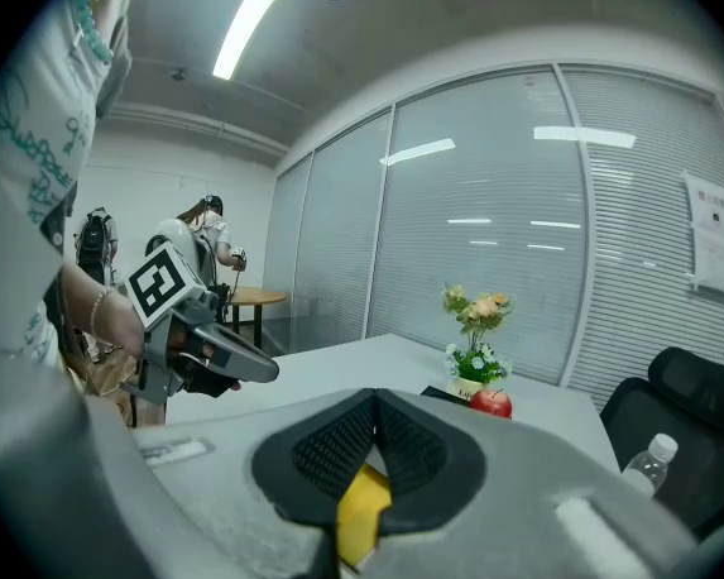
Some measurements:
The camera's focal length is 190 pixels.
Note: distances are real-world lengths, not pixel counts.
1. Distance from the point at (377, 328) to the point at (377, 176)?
1.048 m
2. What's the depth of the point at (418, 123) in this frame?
1.001 m
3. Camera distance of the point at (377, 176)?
1.239 m
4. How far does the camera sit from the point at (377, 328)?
1.199 m
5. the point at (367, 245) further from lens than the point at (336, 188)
no
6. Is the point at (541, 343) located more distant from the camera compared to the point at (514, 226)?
no
